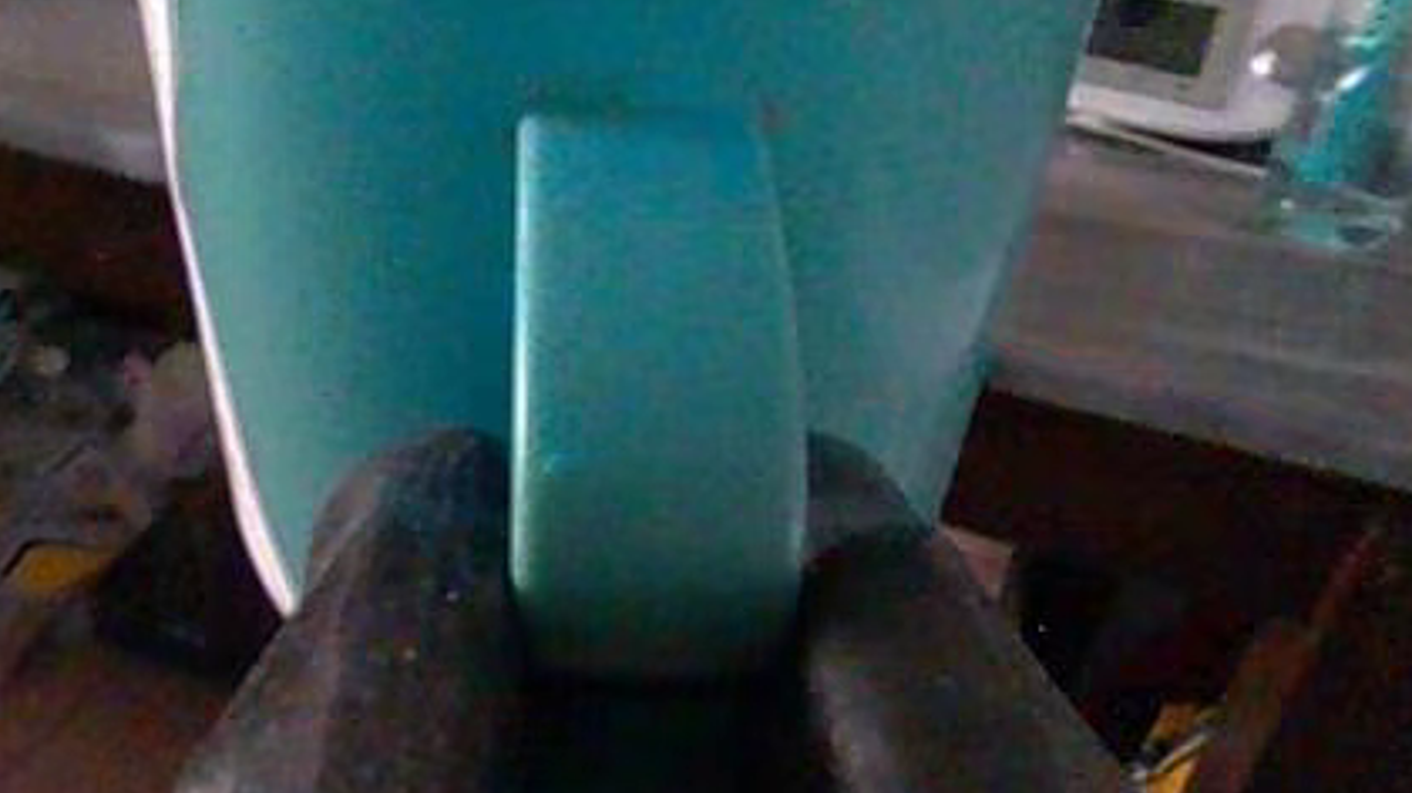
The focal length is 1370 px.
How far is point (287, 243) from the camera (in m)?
0.101
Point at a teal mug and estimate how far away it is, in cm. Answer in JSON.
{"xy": [613, 15], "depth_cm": 8.0}
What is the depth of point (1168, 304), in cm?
56.5
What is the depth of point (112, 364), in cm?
122.7
